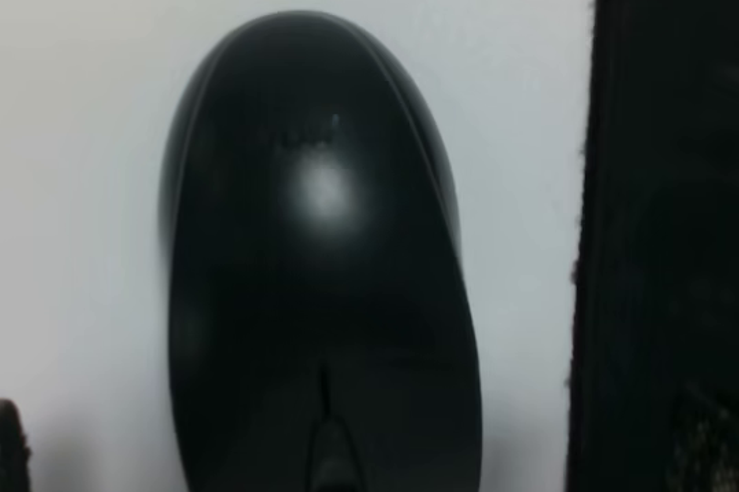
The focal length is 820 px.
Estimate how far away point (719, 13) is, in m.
0.163
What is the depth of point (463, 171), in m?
0.171
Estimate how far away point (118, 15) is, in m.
0.160
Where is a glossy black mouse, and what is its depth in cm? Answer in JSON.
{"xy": [326, 379], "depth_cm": 14.3}
